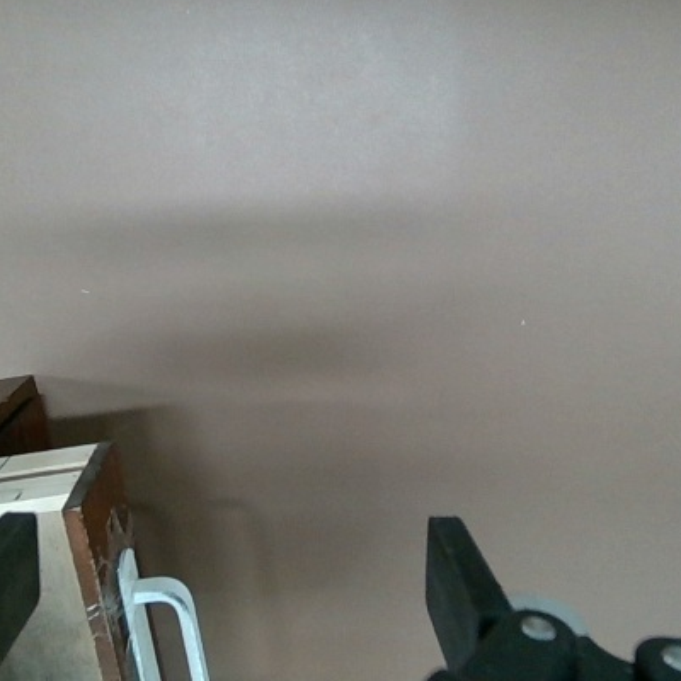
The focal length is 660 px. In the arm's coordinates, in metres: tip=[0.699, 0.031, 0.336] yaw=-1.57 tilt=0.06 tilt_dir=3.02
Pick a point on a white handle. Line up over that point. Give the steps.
White handle: pixel (140, 591)
Going straight down, the gripper lands at: (260, 250)
Offset right in the picture ≈ -0.067 m
Offset up in the picture ≈ -0.165 m
Picture right, in the arm's axes = (cos(yaw), sin(yaw)) = (cos(-1.57), sin(-1.57)) = (0.001, -1.000)
Picture up, in the arm's axes = (-sin(yaw), cos(yaw)) = (1.000, 0.001)
Move = offset right × picture right + offset up × picture up = -0.067 × (0.001, -1.000) + (-0.165) × (1.000, 0.001) = (-0.165, 0.067) m
Target = tip + move = (0.699, 0.031) + (-0.165, 0.067) = (0.534, 0.098) m
Distance to move = √((-0.165)² + 0.067²) = 0.178 m
Lined up to begin with (within 0.02 m)? 0.178 ≥ 0.02, so no
